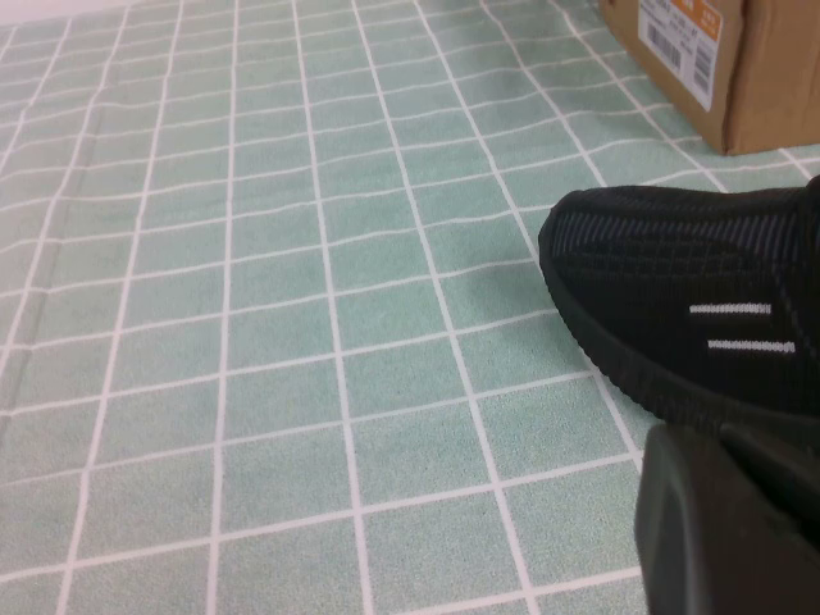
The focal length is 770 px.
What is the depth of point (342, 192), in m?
0.409
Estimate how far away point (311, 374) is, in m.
0.308
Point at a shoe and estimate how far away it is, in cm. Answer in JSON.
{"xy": [684, 288], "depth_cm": 25.9}
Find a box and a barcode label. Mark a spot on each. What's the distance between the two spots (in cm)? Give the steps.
Box: at (736, 63), depth ≈ 36.5 cm
Barcode label: at (701, 77), depth ≈ 40.2 cm
Offset in the image plane ≈ 0.5 cm
Depth offset = 40.2 - 36.5 = 3.7 cm
Total distance = sqrt(offset in the image plane^2 + depth offset^2) = sqrt(0.5^2 + 3.7^2) = 3.7 cm
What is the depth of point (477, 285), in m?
0.340
